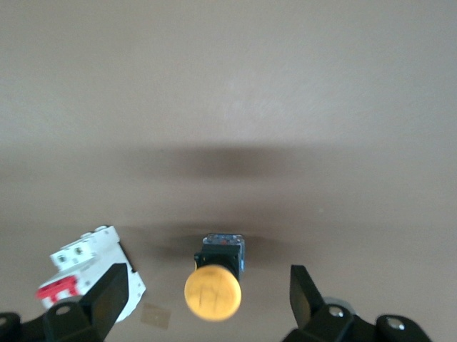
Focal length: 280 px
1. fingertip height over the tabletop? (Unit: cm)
9.5
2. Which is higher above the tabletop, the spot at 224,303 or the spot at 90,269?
spot at 224,303
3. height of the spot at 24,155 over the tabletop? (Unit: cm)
0.0
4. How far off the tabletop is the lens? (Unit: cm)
24.8
